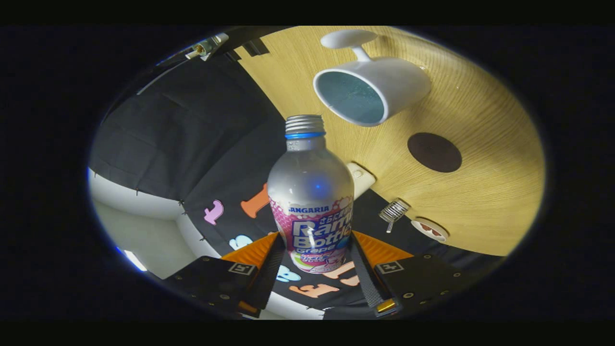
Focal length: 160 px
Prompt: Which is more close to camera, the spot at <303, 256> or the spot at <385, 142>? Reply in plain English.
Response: The spot at <303, 256>, it seems.

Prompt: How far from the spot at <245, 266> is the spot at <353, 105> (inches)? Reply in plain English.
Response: It comes to 5.8 in.

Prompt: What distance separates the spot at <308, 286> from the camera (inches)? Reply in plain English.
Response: About 23.7 in from the camera.

